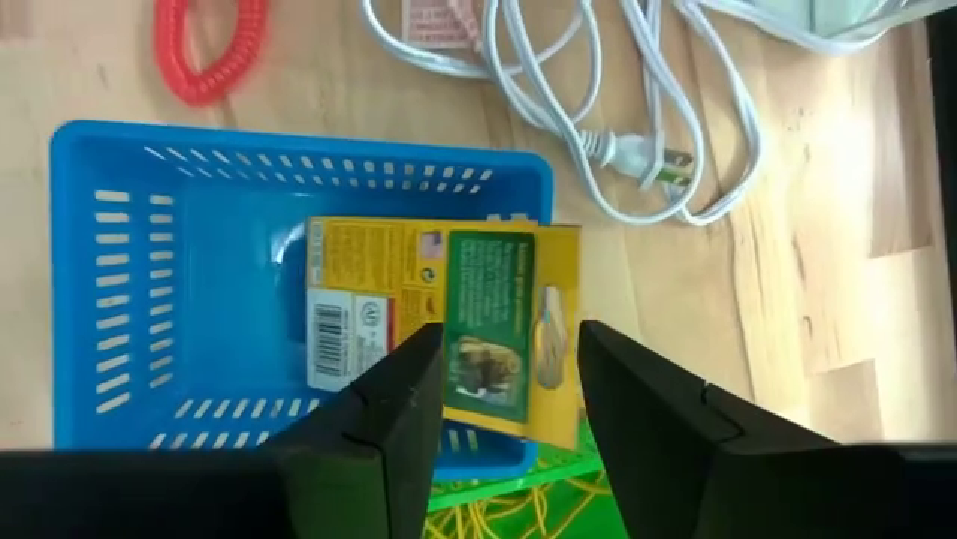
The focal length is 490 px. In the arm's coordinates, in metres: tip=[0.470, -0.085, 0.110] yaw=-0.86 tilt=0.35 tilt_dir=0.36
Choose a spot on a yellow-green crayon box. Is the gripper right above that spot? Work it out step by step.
Yellow-green crayon box: pixel (488, 307)
Spot straight below the gripper: (495, 323)
Offset right in the picture: about -0.002 m
Offset up in the picture: about 0.004 m
Picture right, in the arm's axes = (cos(yaw), sin(yaw)) = (cos(-0.86), sin(-0.86)) = (0.652, -0.758)
Picture up, in the arm's axes = (-sin(yaw), cos(yaw)) = (0.758, 0.652)
Move = offset right * picture right + offset up * picture up = -0.002 * (0.652, -0.758) + 0.004 * (0.758, 0.652) = (0.002, 0.004) m
Goal = tip + move = (0.470, -0.085) + (0.002, 0.004) = (0.472, -0.081) m
Distance to move = sqrt(0.002^2 + 0.004^2) = 0.004 m
Lined up (within 0.02 m)? 0.004 < 0.02, so yes
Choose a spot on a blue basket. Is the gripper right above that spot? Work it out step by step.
Blue basket: pixel (181, 300)
Spot straight below the gripper: (495, 323)
Offset right in the picture: about -0.120 m
Offset up in the picture: about 0.002 m
Picture right, in the arm's axes = (cos(yaw), sin(yaw)) = (cos(-0.86), sin(-0.86)) = (0.652, -0.758)
Picture up, in the arm's axes = (-sin(yaw), cos(yaw)) = (0.758, 0.652)
Move = offset right * picture right + offset up * picture up = -0.120 * (0.652, -0.758) + 0.002 * (0.758, 0.652) = (-0.077, 0.092) m
Goal = tip + move = (0.470, -0.085) + (-0.077, 0.092) = (0.393, 0.007) m
Distance to move = sqrt((-0.077)^2 + 0.092^2) = 0.120 m
Lined up (within 0.02 m)? 0.120 >= 0.02, so no
